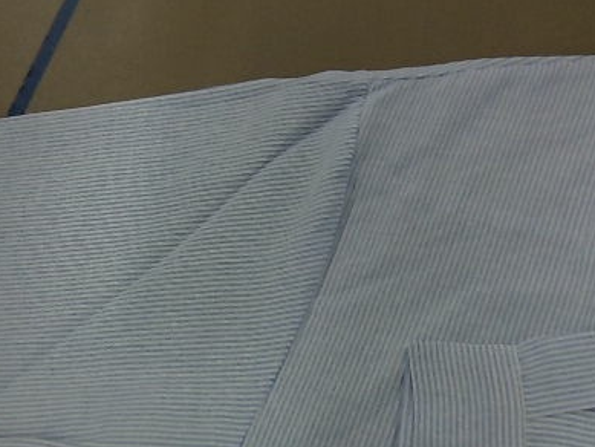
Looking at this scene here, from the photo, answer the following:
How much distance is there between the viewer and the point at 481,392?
283 mm

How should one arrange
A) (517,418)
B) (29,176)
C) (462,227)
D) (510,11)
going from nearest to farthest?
1. (517,418)
2. (462,227)
3. (510,11)
4. (29,176)

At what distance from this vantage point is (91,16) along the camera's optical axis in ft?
1.34

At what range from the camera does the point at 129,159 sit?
366 mm

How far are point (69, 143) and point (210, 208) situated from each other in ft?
0.30

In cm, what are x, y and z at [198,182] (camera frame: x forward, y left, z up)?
(35.2, 4.9, 2.0)

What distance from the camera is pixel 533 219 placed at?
0.31 metres

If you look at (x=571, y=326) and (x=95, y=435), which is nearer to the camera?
(x=571, y=326)

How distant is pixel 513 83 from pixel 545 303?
0.351 feet

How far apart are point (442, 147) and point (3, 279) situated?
0.23 m

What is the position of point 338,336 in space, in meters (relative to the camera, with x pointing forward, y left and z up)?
(0.307, -0.018, -0.049)

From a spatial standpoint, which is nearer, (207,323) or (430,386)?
(430,386)

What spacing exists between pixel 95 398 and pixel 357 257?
13.6 centimetres

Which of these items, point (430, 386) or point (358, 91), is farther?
point (358, 91)

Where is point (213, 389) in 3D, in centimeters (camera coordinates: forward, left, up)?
(31.1, 3.7, -7.4)

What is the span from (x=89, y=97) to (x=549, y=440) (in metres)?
0.28

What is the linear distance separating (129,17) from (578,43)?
23.7 centimetres

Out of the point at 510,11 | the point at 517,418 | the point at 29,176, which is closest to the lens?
the point at 517,418

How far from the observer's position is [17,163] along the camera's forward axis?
381 mm

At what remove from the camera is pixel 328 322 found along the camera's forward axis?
12.23 inches

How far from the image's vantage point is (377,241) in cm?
32.0

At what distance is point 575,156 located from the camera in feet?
1.03

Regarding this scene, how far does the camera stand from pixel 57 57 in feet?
1.32
